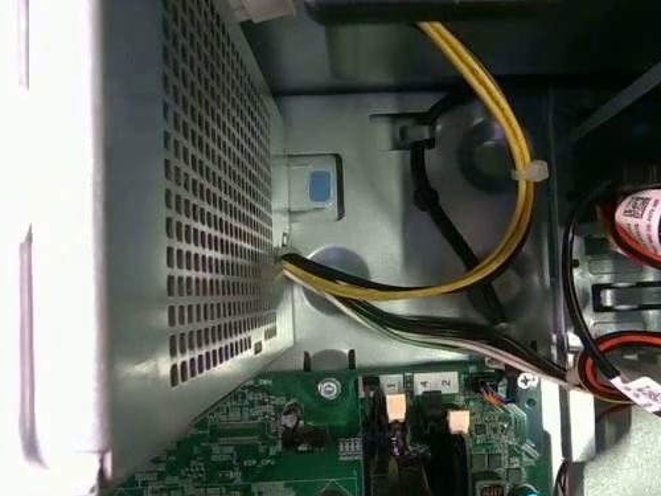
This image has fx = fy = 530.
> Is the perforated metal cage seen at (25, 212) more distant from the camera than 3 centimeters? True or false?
True.
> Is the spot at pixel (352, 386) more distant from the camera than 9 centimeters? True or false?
True.
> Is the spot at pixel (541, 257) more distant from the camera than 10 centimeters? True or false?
True.
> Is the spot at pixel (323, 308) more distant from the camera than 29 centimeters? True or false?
False.
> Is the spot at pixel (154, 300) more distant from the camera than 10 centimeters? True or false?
False.
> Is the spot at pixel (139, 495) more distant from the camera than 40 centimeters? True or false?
False.
